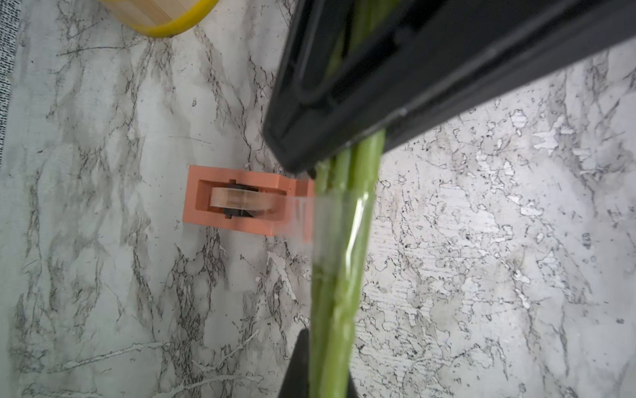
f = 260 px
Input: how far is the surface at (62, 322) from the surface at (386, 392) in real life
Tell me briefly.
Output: Around 33.9 cm, point to point.
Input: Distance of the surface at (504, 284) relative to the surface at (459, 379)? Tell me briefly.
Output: My estimate is 7.7 cm.
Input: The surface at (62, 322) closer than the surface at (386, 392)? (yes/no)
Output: no
